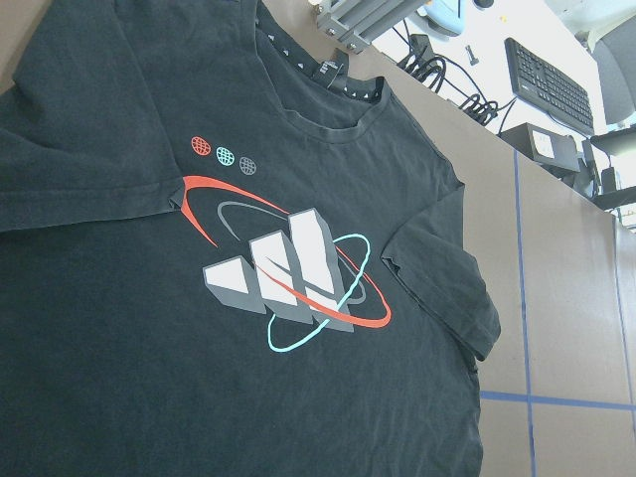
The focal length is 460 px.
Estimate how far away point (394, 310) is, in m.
0.507
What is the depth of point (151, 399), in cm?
32.6
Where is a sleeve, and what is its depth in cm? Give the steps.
Location: (424, 255)
Opposite edges: (416, 214), (498, 318)
Size in pixels = sqrt((498 - 416)^2 + (318 - 214)^2) = 132 px
Physical size: about 15.9 cm
Depth = focal length * physical size / size in pixels = 460 * 15.9 / 132 = 55.4 cm
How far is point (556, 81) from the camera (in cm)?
121.6
